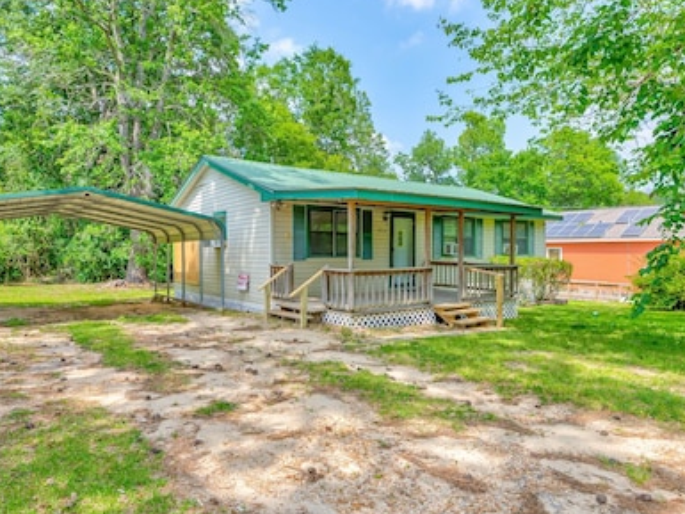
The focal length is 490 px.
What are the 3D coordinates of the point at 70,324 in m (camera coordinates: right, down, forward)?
(-5.86, 1.45, 10.29)

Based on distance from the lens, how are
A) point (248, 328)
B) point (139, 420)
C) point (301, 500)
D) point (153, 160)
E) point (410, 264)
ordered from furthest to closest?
1. point (153, 160)
2. point (410, 264)
3. point (248, 328)
4. point (139, 420)
5. point (301, 500)

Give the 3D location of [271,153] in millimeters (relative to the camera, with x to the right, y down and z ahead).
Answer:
(-3661, -5263, 24820)

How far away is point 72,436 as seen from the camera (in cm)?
394

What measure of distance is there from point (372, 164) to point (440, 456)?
37317 mm

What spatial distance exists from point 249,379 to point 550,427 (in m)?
3.32

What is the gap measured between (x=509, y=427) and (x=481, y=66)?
32.9 ft

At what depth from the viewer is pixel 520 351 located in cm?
807

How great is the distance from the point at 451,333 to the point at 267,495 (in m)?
7.14

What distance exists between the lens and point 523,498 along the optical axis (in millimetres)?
3117

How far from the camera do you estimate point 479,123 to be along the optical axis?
3717 cm

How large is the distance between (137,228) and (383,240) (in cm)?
727

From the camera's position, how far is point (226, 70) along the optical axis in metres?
20.4

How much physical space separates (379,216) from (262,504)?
10.4 meters

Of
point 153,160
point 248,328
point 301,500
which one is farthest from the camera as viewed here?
point 153,160

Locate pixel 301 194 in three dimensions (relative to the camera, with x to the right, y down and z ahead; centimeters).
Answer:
(-84, -125, 980)

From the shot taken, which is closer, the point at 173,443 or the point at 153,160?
the point at 173,443

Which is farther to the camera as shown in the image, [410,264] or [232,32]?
[232,32]

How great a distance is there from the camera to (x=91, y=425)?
4.22 meters

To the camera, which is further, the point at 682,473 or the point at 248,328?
the point at 248,328

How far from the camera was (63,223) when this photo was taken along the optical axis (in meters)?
21.5

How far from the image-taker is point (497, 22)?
1102 cm

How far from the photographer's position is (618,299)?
20.1 meters
